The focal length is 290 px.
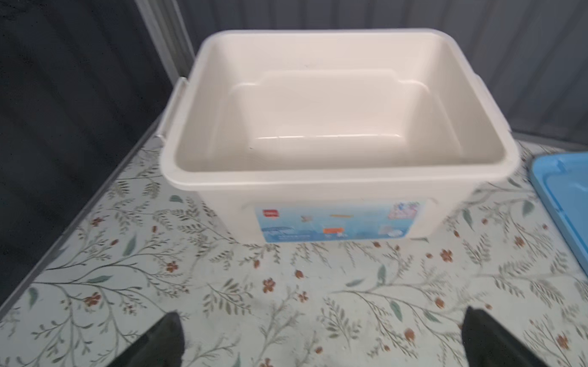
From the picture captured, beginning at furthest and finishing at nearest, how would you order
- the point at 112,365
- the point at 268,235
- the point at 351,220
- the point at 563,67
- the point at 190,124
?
the point at 563,67, the point at 268,235, the point at 351,220, the point at 190,124, the point at 112,365

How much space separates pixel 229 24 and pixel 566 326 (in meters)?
0.655

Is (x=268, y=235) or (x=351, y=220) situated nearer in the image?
(x=351, y=220)

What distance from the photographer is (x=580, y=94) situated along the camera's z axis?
413 millimetres

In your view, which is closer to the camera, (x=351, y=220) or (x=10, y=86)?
(x=351, y=220)

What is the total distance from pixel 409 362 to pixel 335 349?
0.264ft

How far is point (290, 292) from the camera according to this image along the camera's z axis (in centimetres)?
36.3

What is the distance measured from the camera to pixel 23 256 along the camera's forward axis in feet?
1.448

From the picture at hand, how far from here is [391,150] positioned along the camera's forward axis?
46.8 cm

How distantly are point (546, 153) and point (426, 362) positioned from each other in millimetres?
388

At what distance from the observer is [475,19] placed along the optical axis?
388 mm

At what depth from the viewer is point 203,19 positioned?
54.5cm

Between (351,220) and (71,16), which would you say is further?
(71,16)

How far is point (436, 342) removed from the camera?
12.54 inches

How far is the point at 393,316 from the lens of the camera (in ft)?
1.104

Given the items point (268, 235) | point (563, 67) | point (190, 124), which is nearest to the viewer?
point (190, 124)

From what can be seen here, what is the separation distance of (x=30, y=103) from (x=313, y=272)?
41.6 cm

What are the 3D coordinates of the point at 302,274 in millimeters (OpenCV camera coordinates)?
(13, 107, 374)

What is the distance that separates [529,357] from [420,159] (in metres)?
0.381

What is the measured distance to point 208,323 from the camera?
353 millimetres

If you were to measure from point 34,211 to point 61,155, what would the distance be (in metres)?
0.078

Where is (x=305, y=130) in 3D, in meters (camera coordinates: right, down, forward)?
(0.023, -0.086, 0.489)

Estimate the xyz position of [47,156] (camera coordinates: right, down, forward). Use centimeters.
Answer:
(-34.0, -3.8, 43.7)
